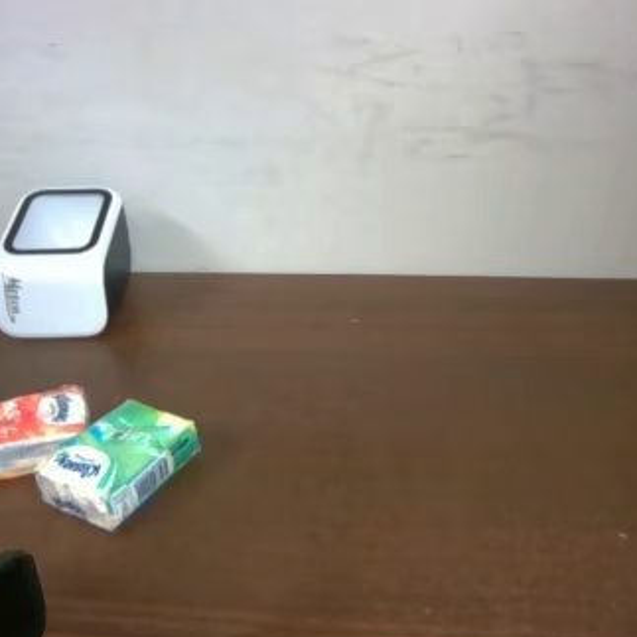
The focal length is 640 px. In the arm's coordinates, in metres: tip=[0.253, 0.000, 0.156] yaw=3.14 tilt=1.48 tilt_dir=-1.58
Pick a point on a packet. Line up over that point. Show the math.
Packet: pixel (101, 476)
Spot straight below the gripper: below the image
Gap right in the image: about -0.131 m
Gap up in the image: about 0.186 m
Image right, in the arm's axes = (cos(yaw), sin(yaw)) = (cos(3.14), sin(3.14)) = (-1.000, 0.002)
Image up, in the arm's axes = (-sin(yaw), cos(yaw)) = (-0.002, -1.000)
Move = gap right * image right + gap up * image up = -0.131 * (-1.000, 0.002) + 0.186 * (-0.002, -1.000) = (0.131, -0.186) m
New position = tip + move = (0.253, 0.000) + (0.131, -0.186) = (0.384, -0.186) m
Distance to move = sqrt(0.131^2 + (-0.186)^2) = 0.228 m
Lined up to begin with (within 0.02 m)? 0.228 >= 0.02, so no
